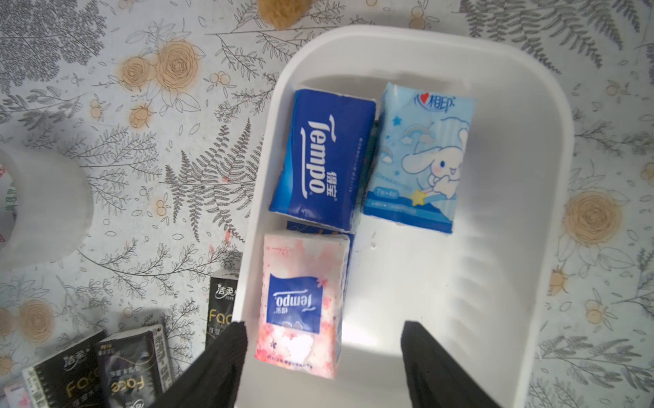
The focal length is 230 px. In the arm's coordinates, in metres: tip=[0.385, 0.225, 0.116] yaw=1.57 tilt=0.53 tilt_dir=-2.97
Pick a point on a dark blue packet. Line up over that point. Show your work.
Dark blue packet: at (324, 159)
Where the gripper would land: (331, 304)
Error right in the image ≈ -0.005 m
Error up in the image ≈ 0.076 m
Image right, in the arm's axes = (cos(yaw), sin(yaw)) = (cos(1.57), sin(1.57)) = (0.001, 1.000)
Image up, in the arm's axes = (-sin(yaw), cos(yaw)) = (-1.000, 0.001)
Move = error right × image right + error up × image up = -0.005 × (0.001, 1.000) + 0.076 × (-1.000, 0.001) = (-0.076, -0.005) m
New position = tip + move = (0.385, 0.225) + (-0.076, -0.005) = (0.309, 0.220) m
Length of the move = √((-0.076)² + (-0.005)²) = 0.076 m
Lined up to begin with (within 0.02 m)? 0.076 ≥ 0.02, so no
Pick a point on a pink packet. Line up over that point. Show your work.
Pink packet: at (300, 303)
Where the gripper would land: (331, 304)
Error right in the image ≈ -0.018 m
Error up in the image ≈ -0.001 m
Image right, in the arm's axes = (cos(yaw), sin(yaw)) = (cos(1.57), sin(1.57)) = (0.001, 1.000)
Image up, in the arm's axes = (-sin(yaw), cos(yaw)) = (-1.000, 0.001)
Move = error right × image right + error up × image up = -0.018 × (0.001, 1.000) + (-0.001) × (-1.000, 0.001) = (0.001, -0.018) m
New position = tip + move = (0.385, 0.225) + (0.001, -0.018) = (0.386, 0.207) m
Length of the move = √(0.001² + (-0.018)²) = 0.018 m
Lined up to begin with (within 0.02 m)? 0.018 < 0.02, so yes
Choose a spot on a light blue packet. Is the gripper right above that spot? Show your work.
Light blue packet: at (421, 155)
Where the gripper would land: (331, 304)
Error right in the image ≈ 0.049 m
Error up in the image ≈ 0.077 m
Image right, in the arm's axes = (cos(yaw), sin(yaw)) = (cos(1.57), sin(1.57)) = (0.001, 1.000)
Image up, in the arm's axes = (-sin(yaw), cos(yaw)) = (-1.000, 0.001)
Move = error right × image right + error up × image up = 0.049 × (0.001, 1.000) + 0.077 × (-1.000, 0.001) = (-0.077, 0.049) m
New position = tip + move = (0.385, 0.225) + (-0.077, 0.049) = (0.308, 0.274) m
Length of the move = √((-0.077)² + 0.049²) = 0.091 m
Lined up (within 0.02 m)? 0.091 ≥ 0.02, so no
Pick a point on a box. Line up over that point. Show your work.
Box: at (460, 282)
Where the gripper would land: (331, 304)
Error right in the image ≈ 0.098 m
Error up in the image ≈ -0.002 m
Image right, in the arm's axes = (cos(yaw), sin(yaw)) = (cos(1.57), sin(1.57)) = (0.001, 1.000)
Image up, in the arm's axes = (-sin(yaw), cos(yaw)) = (-1.000, 0.001)
Move = error right × image right + error up × image up = 0.098 × (0.001, 1.000) + (-0.002) × (-1.000, 0.001) = (0.002, 0.098) m
New position = tip + move = (0.385, 0.225) + (0.002, 0.098) = (0.387, 0.323) m
Length of the move = √(0.002² + 0.098²) = 0.098 m
Lined up to begin with (within 0.02 m)? 0.098 ≥ 0.02, so no
